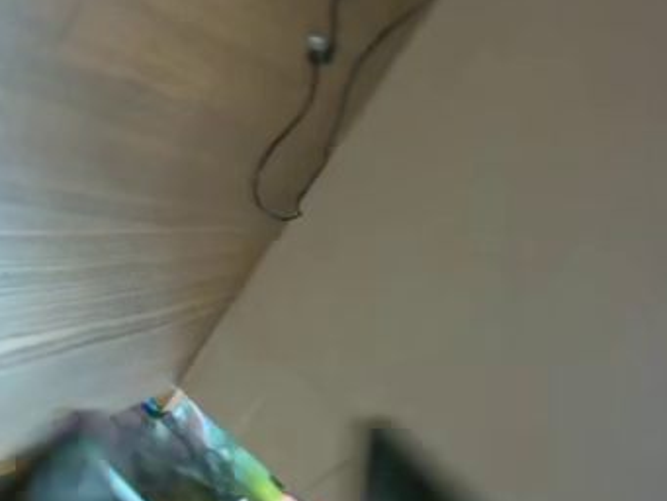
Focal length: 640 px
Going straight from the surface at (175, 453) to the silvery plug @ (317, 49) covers 88.5 in.
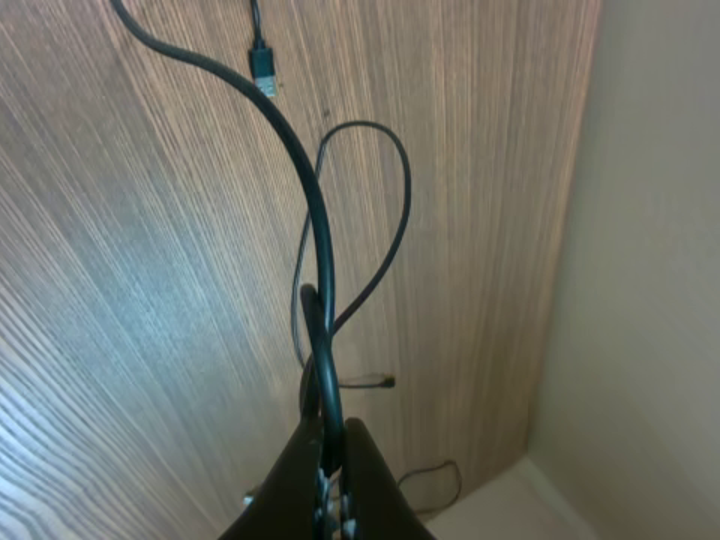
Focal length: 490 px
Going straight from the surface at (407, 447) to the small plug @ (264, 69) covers 21.6 in.
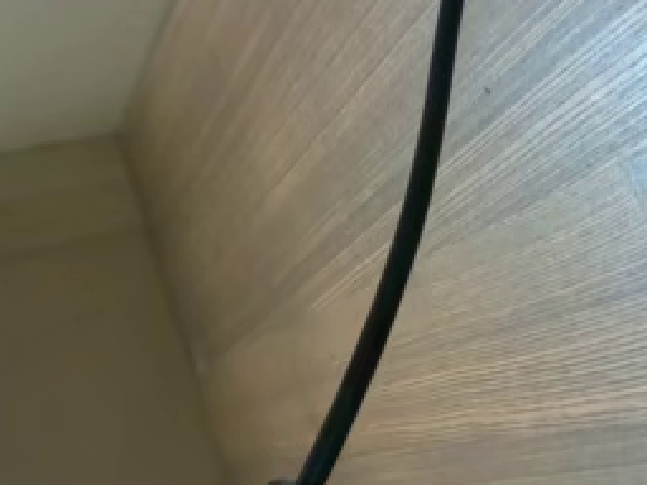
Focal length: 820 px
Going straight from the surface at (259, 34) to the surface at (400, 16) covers 6.4 in.
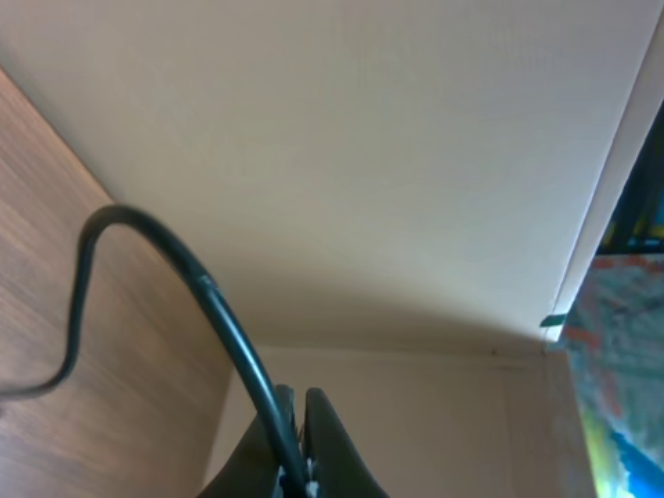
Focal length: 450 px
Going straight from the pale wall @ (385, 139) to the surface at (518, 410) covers 27.1 in.
